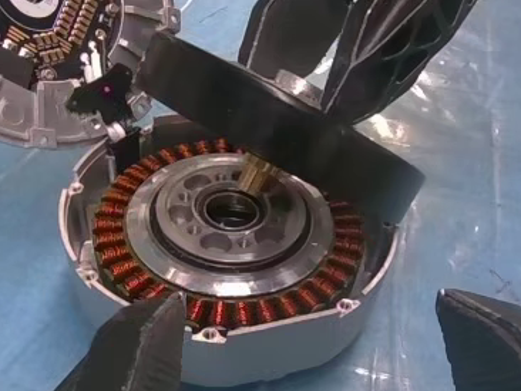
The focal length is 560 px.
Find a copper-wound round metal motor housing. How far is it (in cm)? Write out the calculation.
Position in the image: (276, 270)
Opposite edges: (65, 189), (354, 336)
Span in the image = √((354 − 65)² + (336 − 189)²) = 324 px
Real span ≈ 8.7 cm
Distance from the camera = focal length × real span / span in the image = 560 × 8.7 / 324 = 15.0 cm
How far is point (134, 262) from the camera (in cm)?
13.8
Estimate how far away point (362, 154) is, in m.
0.123
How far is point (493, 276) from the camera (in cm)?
17.9
